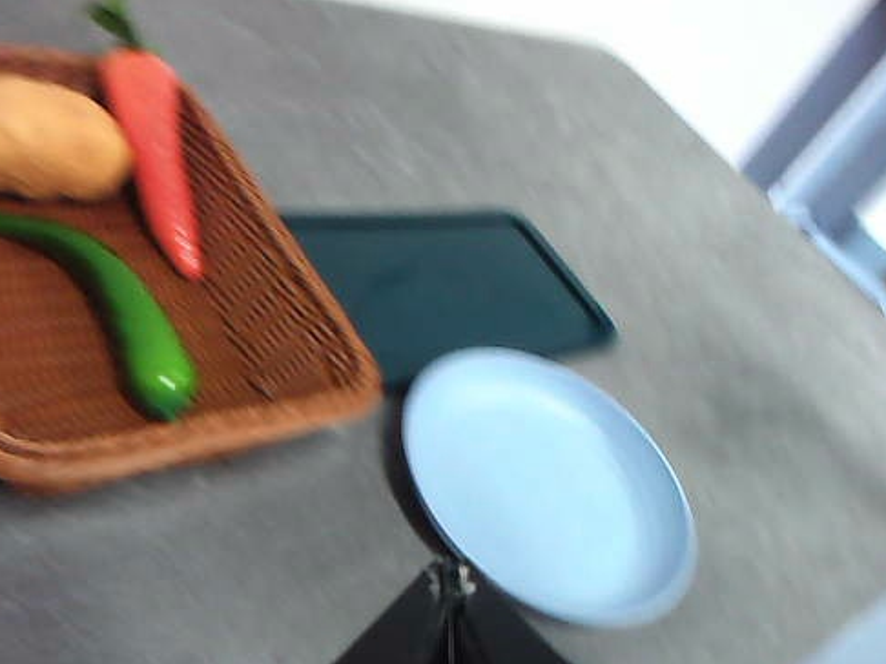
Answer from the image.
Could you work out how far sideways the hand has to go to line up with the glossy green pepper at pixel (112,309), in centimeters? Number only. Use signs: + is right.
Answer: -16.8
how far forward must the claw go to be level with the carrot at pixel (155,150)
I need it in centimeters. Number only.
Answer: 38.4
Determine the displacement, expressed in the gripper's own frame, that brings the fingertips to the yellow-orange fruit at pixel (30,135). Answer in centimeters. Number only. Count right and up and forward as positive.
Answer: [-21.7, +5.9, +33.8]
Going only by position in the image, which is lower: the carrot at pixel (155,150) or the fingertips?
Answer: the fingertips
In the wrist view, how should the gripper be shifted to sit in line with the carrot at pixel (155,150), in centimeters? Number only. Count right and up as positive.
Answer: [-16.8, +5.0]
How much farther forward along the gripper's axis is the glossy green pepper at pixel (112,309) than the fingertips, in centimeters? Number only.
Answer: 29.1
